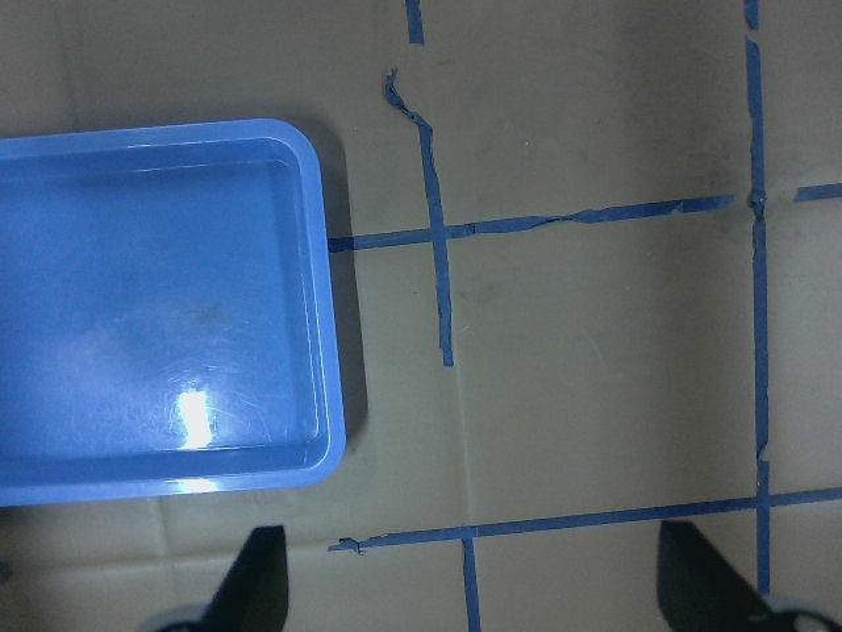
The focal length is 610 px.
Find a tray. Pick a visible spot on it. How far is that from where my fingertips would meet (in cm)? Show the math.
Where the fingertips would meet: at (468, 536), depth ≈ 16.0 cm
Tray: at (158, 310), depth ≈ 46.5 cm
Forward = object depth − fingertip depth = 46.5 − 16.0 = 30.5 cm
Right of the fingertips ≈ -21.3 cm
Down from the fingertips ≈ -6.2 cm
Total distance = √(forward² + right² + down²) = √(30.5² + (-21.3)² + (-6.2)²) = 37.7 cm
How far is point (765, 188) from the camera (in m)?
0.450
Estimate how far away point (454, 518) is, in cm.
49.1
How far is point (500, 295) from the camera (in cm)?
46.3
